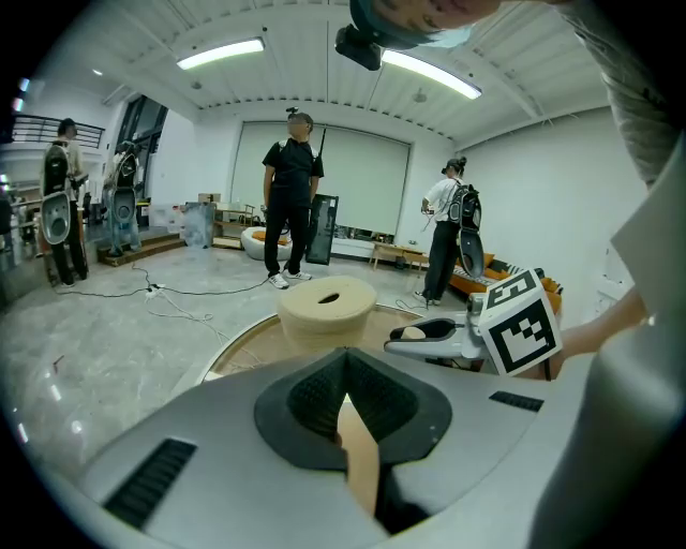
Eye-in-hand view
**I'm wondering how far pixel [229, 207] is from pixel [208, 158].
A) 5 feet
B) 2 feet
C) 3 feet**
A

**From where this photo was taken, how far away is pixel [431, 163]?
A) 4 feet
B) 9 feet**
B

**What's the depth to pixel [363, 258]?
A) 11 feet
B) 7 feet**
A

**If I drew a straight line from pixel [375, 252] to pixel [363, 258], how long would it be?
A) 1 foot
B) 2 feet**
A

**Estimate how far from the lens pixel [248, 226] is.
A) 22 feet
B) 4 feet
C) 47 feet
D) 10 feet**
D

**Please give distance of pixel [336, 243] from pixel [431, 163].
A) 9 feet
B) 15 feet**
A

